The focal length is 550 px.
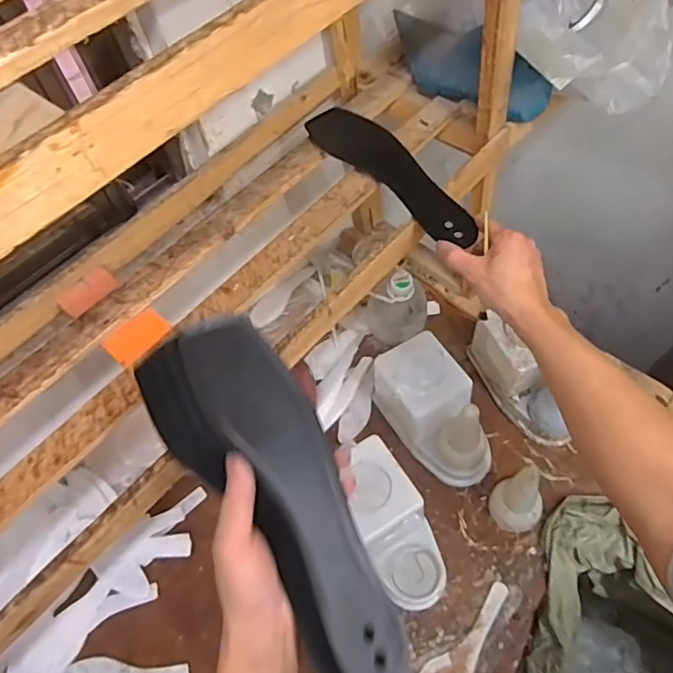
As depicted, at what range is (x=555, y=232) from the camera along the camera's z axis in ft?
4.157

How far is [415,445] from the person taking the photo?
31.47 inches

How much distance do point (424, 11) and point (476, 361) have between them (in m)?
0.505

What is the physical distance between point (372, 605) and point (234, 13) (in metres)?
0.378

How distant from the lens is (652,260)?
1.141 metres

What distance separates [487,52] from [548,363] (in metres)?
0.336

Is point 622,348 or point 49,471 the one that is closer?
point 49,471

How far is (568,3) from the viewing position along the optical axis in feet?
2.113

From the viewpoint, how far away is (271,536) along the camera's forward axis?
380 mm

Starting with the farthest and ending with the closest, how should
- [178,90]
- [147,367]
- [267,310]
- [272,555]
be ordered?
1. [267,310]
2. [147,367]
3. [272,555]
4. [178,90]

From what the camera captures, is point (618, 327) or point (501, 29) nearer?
point (501, 29)

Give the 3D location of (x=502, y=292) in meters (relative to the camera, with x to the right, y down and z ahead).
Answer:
(0.159, -0.042, 0.525)

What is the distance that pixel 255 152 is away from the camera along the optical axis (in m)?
0.733

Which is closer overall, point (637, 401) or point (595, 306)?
point (637, 401)

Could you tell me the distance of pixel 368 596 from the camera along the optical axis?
0.371 metres

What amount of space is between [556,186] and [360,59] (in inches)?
23.42

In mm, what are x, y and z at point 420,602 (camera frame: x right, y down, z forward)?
(106, 336, 685)

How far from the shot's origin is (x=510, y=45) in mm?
595

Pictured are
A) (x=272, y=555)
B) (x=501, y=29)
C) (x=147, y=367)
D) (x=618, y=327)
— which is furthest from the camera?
(x=618, y=327)

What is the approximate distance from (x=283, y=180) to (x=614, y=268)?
34.63 inches

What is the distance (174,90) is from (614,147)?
37.69 inches

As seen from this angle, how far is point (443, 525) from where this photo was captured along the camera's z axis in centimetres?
75.5

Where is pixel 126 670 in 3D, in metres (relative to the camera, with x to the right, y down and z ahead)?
(-0.270, 0.430, 0.708)
